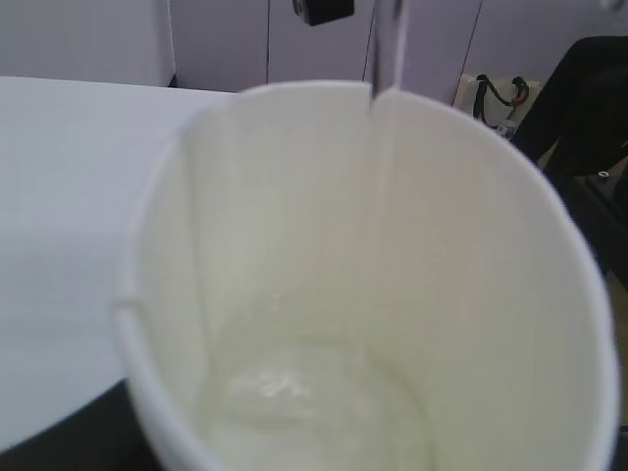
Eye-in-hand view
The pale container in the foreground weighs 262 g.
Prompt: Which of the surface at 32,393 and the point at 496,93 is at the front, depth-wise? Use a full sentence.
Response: Of the point at 496,93 and the surface at 32,393, the one nearer the lens is the surface at 32,393.

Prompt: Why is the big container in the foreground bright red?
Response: The container in the foreground isn't red; it is off-white.

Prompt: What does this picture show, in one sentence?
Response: It shows a blurred close-up of an off-white, cup-like container in front of a pale flat surface, with grey panels and some dark equipment in the background.

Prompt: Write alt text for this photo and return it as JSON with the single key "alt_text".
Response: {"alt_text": "Close-up, blurry view into a pale, round, open container, with a light flat surface and grey panels behind it."}

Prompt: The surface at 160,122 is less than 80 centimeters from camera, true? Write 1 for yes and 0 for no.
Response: 1

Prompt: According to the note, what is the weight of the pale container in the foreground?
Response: 262 g

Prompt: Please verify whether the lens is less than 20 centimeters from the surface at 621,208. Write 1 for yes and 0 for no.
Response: 0

